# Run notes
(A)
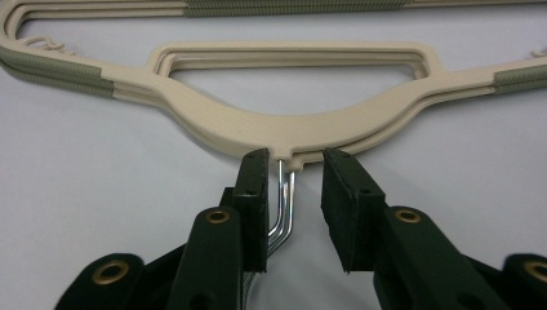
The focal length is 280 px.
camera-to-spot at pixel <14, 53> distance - 17 cm
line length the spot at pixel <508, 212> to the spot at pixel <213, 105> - 14 cm
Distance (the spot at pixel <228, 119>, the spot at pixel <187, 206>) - 5 cm
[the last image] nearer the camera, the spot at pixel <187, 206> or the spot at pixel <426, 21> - the spot at pixel <187, 206>
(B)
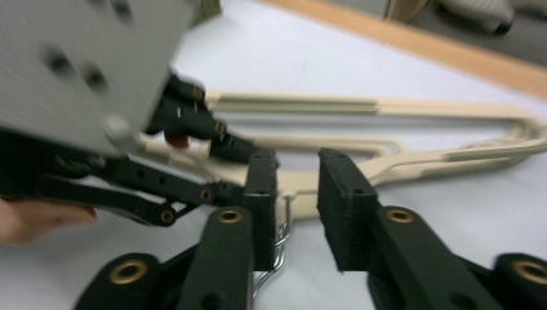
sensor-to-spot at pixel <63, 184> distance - 11 cm
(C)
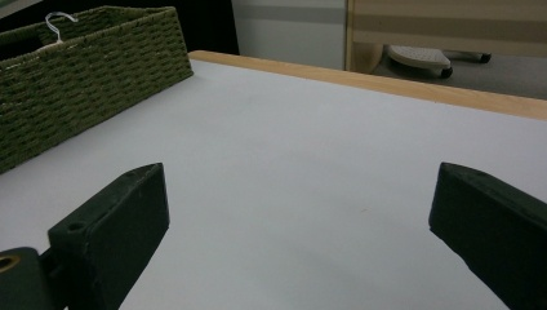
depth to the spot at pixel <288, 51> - 166 cm
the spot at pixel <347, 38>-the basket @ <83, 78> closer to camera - the basket @ <83, 78>
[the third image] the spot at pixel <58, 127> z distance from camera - 39 cm
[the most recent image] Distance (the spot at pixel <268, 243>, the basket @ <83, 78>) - 37 cm
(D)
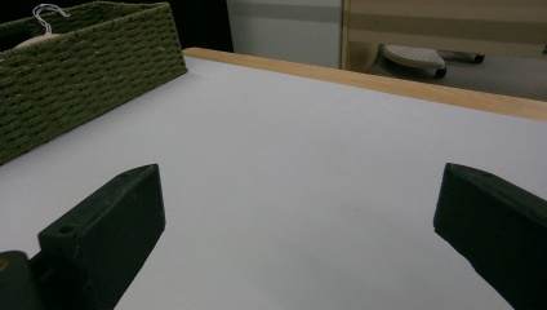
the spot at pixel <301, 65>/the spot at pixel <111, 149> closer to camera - the spot at pixel <111, 149>
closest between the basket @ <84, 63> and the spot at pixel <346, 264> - the spot at pixel <346, 264>
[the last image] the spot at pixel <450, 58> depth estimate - 186 cm
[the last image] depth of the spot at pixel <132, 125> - 41 cm
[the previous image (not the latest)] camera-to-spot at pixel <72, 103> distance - 40 cm
